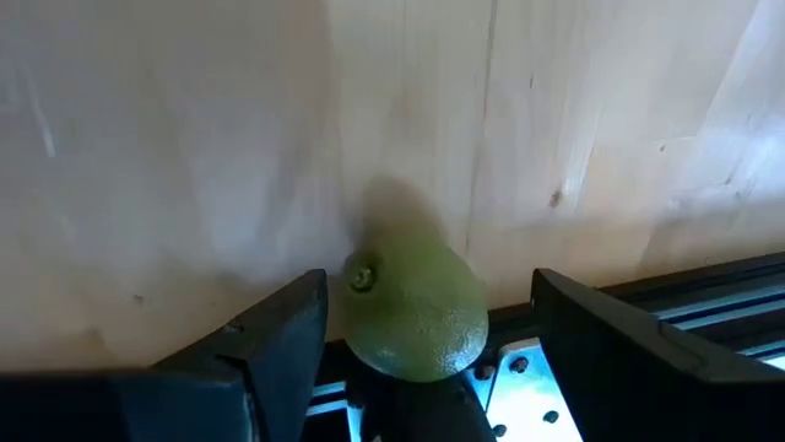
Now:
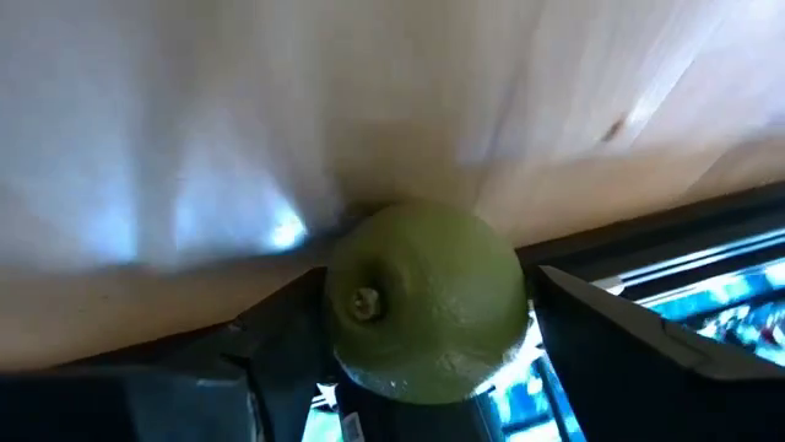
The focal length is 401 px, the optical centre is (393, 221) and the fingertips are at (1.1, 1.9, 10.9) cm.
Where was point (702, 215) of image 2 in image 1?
[662, 286]
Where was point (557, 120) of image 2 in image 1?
[512, 187]
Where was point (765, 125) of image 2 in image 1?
[678, 207]
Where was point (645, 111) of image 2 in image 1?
[574, 183]
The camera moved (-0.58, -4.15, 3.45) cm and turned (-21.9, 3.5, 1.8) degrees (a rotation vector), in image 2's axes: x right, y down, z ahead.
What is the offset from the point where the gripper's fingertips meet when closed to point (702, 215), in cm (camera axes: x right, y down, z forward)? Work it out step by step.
Same point in image 1: (662, 286)
Lens distortion: small
Without the rotation = (662, 286) rotated by (21.9, -3.5, -1.8) degrees = (631, 123)
Shift in y = 123 − 215 = -92 px
Pixels from centre = 123 − 221 = -98 px
Depth = (focal length × move down − pixels from centre × move ahead) ÷ shift = (401 × (-4.15) − (-98) × 3.45) ÷ (-92) = (-1664.15 − (-338.1)) ÷ (-92) = -1326.05 ÷ (-92) = 14.4 cm
Right of the camera ≈ 11.3 cm
Down from the camera ≈ -0.2 cm
From the fingertips = (right, down, depth) − fingertips = (11.3, -0.2, 14.4) − (1.1, 1.9, 10.9) = (10.2, -2.1, 3.5) cm
Between the fingers? no
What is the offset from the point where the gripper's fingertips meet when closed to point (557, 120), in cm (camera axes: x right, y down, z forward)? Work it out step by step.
Same point in image 1: (512, 187)
Lens distortion: small
Without the rotation = (512, 187) rotated by (21.9, -3.5, -1.8) degrees = (494, 17)
Shift in y = 17 − 120 = -103 px
Pixels from centre = 17 − 221 = -204 px
Depth = (focal length × move down − pixels from centre × move ahead) ÷ shift = (401 × (-4.15) − (-204) × 3.45) ÷ (-103) = (-1664.15 − (-703.8)) ÷ (-103) = -960.35 ÷ (-103) = 9.3 cm
Right of the camera = (x − centre x) × depth ÷ focal length = (557 − 393) × 9.3 ÷ 401 = 3.8 cm
Down from the camera = (y − centre y) × depth ÷ focal length = (120 − 221) × 9.3 ÷ 401 = -2.3 cm
From the fingertips = (right, down, depth) − fingertips = (3.8, -2.3, 9.3) − (1.1, 1.9, 10.9) = (2.7, -4.2, -1.6) cm
Between the fingers? no
